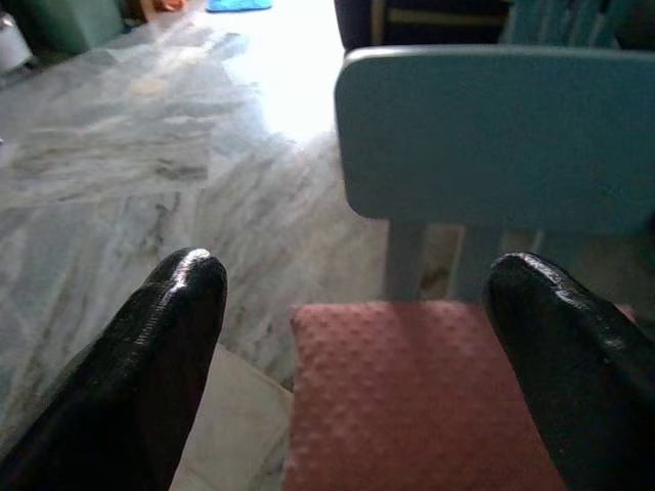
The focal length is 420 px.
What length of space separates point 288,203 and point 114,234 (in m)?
0.51

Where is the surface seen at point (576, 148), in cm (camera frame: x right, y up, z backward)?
(25.0, 9.9, -43.2)

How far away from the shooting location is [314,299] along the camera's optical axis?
1026 mm

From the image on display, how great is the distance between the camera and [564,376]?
0.242 feet

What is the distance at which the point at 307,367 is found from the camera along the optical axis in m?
0.51

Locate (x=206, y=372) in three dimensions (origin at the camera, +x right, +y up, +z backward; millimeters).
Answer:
(-29, -29, -95)

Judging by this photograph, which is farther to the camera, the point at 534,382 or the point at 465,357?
the point at 465,357

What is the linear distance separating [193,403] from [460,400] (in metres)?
0.43

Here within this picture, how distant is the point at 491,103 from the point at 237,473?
30.07 inches

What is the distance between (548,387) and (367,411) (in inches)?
16.29

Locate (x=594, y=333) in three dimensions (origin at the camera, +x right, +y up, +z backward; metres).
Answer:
(0.042, -0.015, -0.068)

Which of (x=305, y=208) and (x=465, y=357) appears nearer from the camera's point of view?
(x=465, y=357)

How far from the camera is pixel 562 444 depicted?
74 millimetres

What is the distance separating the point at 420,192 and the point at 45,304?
3.356 ft

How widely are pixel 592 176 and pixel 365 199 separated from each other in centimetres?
24.5

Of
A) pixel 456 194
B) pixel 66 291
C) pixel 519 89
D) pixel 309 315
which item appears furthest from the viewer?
pixel 66 291

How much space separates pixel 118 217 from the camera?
1247 mm

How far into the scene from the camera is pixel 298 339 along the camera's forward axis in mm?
551

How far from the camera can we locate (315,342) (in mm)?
533

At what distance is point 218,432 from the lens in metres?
0.84

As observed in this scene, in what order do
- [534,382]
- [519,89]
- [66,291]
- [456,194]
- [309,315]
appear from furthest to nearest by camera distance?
1. [66,291]
2. [309,315]
3. [456,194]
4. [519,89]
5. [534,382]

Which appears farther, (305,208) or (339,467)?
(305,208)

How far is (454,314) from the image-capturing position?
0.54 meters
